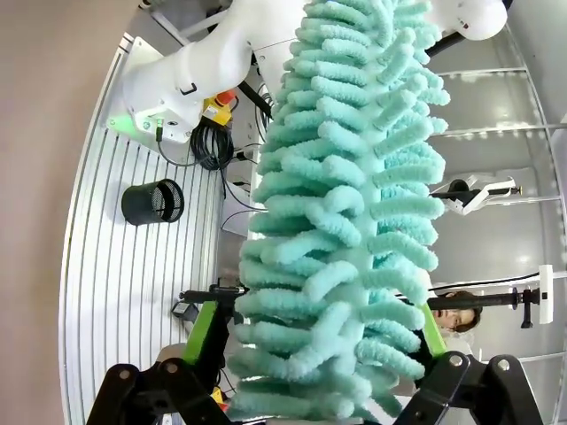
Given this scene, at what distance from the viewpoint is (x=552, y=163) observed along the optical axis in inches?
77.28

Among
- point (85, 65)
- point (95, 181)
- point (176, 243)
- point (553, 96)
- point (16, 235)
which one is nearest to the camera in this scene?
point (16, 235)

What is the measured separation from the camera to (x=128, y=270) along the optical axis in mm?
466

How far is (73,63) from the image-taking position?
0.333 meters

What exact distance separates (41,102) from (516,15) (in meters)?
3.313

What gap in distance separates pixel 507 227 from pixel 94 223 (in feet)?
8.363

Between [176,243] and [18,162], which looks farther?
[176,243]

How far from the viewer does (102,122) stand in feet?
1.386

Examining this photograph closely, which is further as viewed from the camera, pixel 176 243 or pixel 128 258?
pixel 176 243

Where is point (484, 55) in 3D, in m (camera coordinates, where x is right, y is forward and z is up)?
(1.791, 2.259, 1.571)

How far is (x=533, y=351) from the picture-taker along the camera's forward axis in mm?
1849

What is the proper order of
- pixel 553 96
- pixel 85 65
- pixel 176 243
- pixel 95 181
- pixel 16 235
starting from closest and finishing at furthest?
pixel 16 235
pixel 85 65
pixel 95 181
pixel 176 243
pixel 553 96

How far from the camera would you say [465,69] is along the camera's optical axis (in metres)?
2.290

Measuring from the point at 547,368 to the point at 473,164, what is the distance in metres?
1.804

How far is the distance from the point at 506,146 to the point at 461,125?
0.423 metres

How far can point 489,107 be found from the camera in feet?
7.181

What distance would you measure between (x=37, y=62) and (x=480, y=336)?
2.712 meters

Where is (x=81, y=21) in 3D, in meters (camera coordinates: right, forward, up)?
(-0.306, 0.330, 0.302)

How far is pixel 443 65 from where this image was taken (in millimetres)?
2351

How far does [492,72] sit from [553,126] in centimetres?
73.3

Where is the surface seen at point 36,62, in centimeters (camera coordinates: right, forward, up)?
(-32.1, 27.4, 20.8)

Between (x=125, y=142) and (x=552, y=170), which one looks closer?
(x=125, y=142)

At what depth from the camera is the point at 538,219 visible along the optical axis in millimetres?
1966
